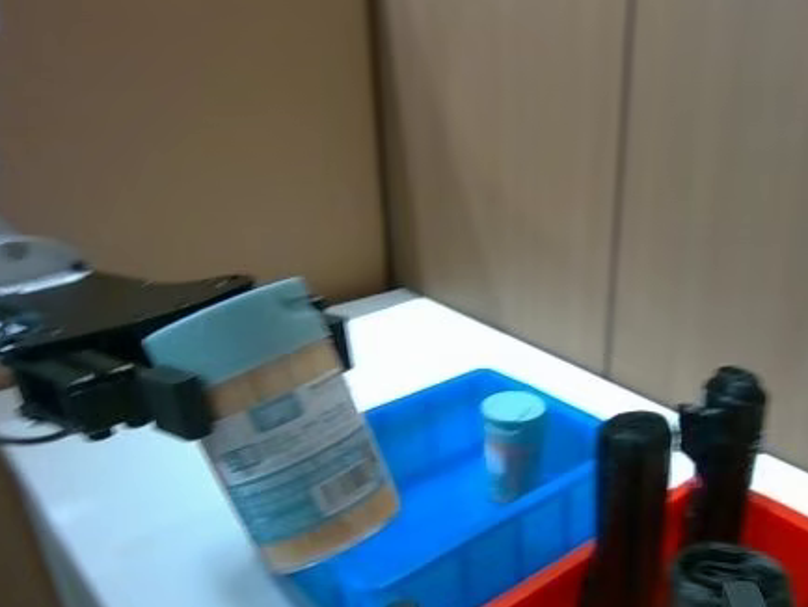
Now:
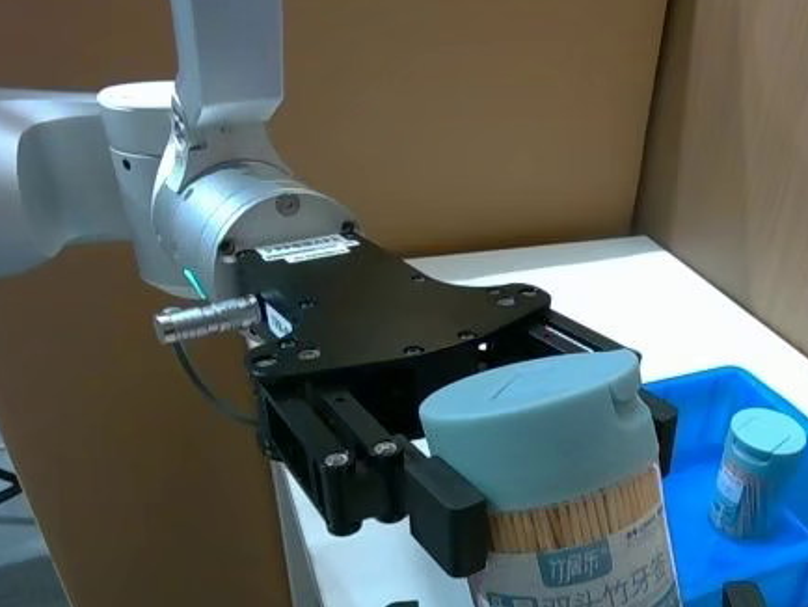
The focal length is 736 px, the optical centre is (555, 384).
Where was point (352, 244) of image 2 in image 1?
[84, 274]
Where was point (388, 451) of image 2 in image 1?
[122, 370]
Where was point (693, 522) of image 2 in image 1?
[475, 503]
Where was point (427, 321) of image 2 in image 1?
[154, 300]
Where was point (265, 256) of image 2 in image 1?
[1, 292]
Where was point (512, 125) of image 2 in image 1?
[253, 206]
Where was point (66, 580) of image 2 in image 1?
out of view
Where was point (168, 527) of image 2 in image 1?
out of view
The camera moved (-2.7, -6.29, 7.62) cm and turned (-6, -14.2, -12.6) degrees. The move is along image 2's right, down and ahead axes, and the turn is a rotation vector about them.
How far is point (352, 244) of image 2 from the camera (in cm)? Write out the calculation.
Match in image 1: (84, 274)
Lens distortion: small
Corrected for the turn = (84, 274) rotated by (6, 14.2, 12.6) degrees = (339, 137)
Shift in y = 137 - 244 = -107 px
Pixels from centre = 137 - 384 = -247 px
Depth = (focal length × move down - pixels from centre × move ahead) / shift = (736 × (-6.29) - (-247) × 7.62) / (-107) = (-4629.44 - (-1882.14)) / (-107) = -2747.3 / (-107) = 25.7 cm
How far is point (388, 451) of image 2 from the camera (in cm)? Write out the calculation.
Match in image 1: (122, 370)
Lens distortion: small
Corrected for the turn = (122, 370) rotated by (6, 14.2, 12.6) degrees = (355, 231)
Shift in y = 231 - 451 = -220 px
Pixels from centre = 231 - 384 = -153 px
Depth = (focal length × move down - pixels from centre × move ahead) / shift = (736 × (-6.29) - (-153) × 7.62) / (-220) = (-4629.44 - (-1165.86)) / (-220) = -3463.58 / (-220) = 15.7 cm
